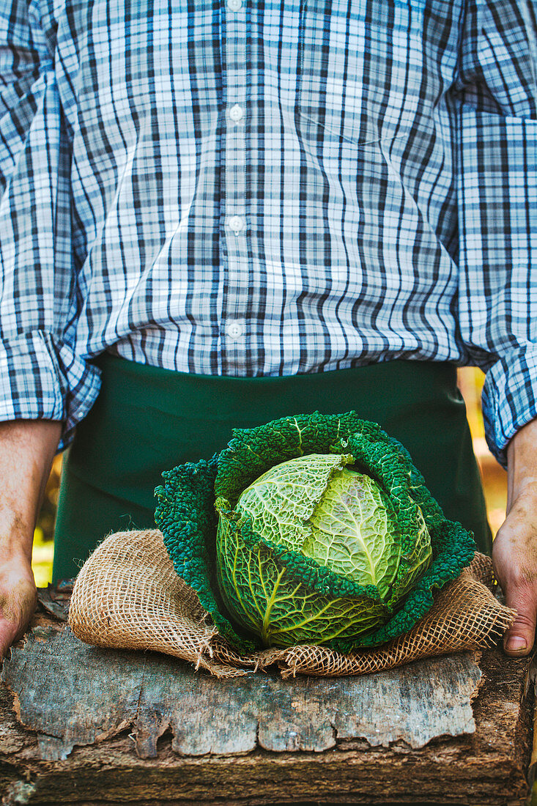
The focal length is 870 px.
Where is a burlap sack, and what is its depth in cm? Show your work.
Location: (182, 629)
Edge pixels: (72, 601), (501, 633)
Apparent size = sqrt((501 - 72)**2 + (633 - 601)**2) = 430 px
Actual size ~ 38.1 cm
Depth = focal length * actual size / apparent size = 870 * 38.1 / 430 = 77.1 cm
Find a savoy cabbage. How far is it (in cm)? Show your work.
Location: (310, 535)
Edge pixels: (154, 516), (472, 555)
Apparent size = sqrt((472 - 154)**2 + (555 - 516)**2) = 320 px
Actual size ~ 28.3 cm
Depth = focal length * actual size / apparent size = 870 * 28.3 / 320 = 76.9 cm
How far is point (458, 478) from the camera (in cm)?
104.1
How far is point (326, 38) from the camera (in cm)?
94.2
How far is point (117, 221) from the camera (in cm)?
98.1
